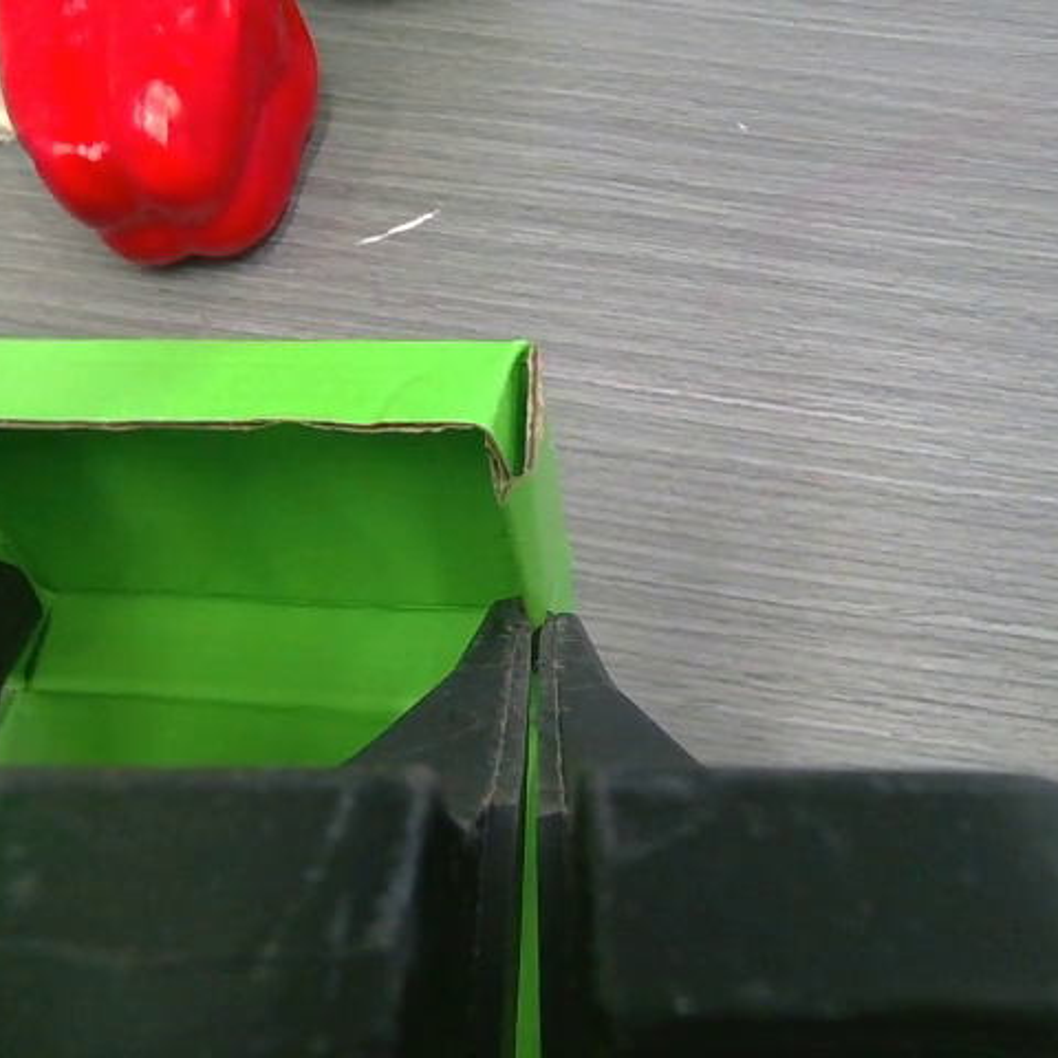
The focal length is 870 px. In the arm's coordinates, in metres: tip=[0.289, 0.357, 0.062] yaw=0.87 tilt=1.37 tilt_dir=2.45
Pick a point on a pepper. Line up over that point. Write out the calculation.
Pepper: at (162, 115)
Where the gripper would land: (533, 632)
Offset right in the image ~ -0.088 m
Offset up in the image ~ 0.126 m
Image right, in the arm's axes = (cos(yaw), sin(yaw)) = (cos(0.87), sin(0.87)) = (0.645, 0.764)
Image up, in the arm's axes = (-sin(yaw), cos(yaw)) = (-0.764, 0.645)
Move = offset right * image right + offset up * image up = -0.088 * (0.645, 0.764) + 0.126 * (-0.764, 0.645) = (-0.153, 0.014) m
Goal = tip + move = (0.289, 0.357) + (-0.153, 0.014) = (0.136, 0.371) m
Distance to move = sqrt((-0.153)**2 + 0.014**2) = 0.154 m
Lined up before the move (within 0.02 m)? 0.154 >= 0.02, so no
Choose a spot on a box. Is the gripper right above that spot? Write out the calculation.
Box: at (265, 538)
Where the gripper would land: (533, 632)
Offset right in the image ~ -0.055 m
Offset up in the image ~ 0.025 m
Image right, in the arm's axes = (cos(yaw), sin(yaw)) = (cos(0.87), sin(0.87)) = (0.645, 0.764)
Image up, in the arm's axes = (-sin(yaw), cos(yaw)) = (-0.764, 0.645)
Move = offset right * image right + offset up * image up = -0.055 * (0.645, 0.764) + 0.025 * (-0.764, 0.645) = (-0.055, -0.026) m
Goal = tip + move = (0.289, 0.357) + (-0.055, -0.026) = (0.234, 0.331) m
Distance to move = sqrt((-0.055)**2 + (-0.026)**2) = 0.061 m
Lined up (within 0.02 m)? 0.061 >= 0.02, so no
